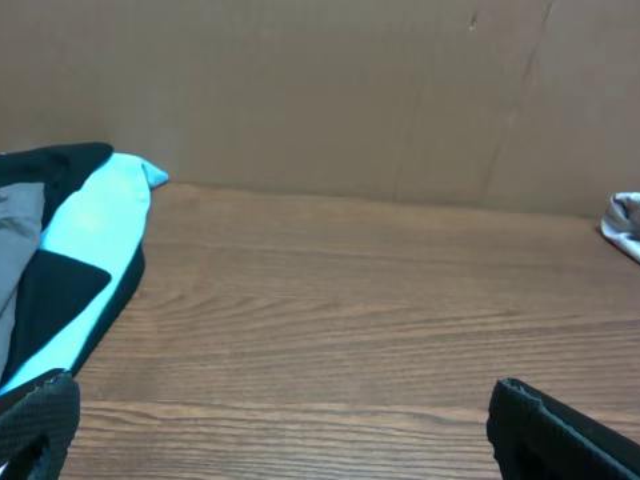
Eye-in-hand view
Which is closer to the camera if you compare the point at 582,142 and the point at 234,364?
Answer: Of the two, the point at 582,142 and the point at 234,364, the one nearest the camera is the point at 234,364.
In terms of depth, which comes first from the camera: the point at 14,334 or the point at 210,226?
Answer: Checking the point at 14,334 against the point at 210,226, the one with less depth is the point at 14,334.
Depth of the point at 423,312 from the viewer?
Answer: The z-distance from the camera to the point at 423,312 is 0.425 meters.
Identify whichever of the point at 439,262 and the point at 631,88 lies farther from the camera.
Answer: Of the point at 439,262 and the point at 631,88, the more distant from the viewpoint is the point at 631,88.
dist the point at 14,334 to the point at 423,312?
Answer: The Euclidean distance from the point at 14,334 to the point at 423,312 measures 0.341 meters.
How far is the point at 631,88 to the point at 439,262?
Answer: The distance of the point at 631,88 from the point at 439,262 is about 0.403 meters.
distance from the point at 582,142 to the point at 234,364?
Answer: Going straight from the point at 582,142 to the point at 234,364 covers 0.621 meters.
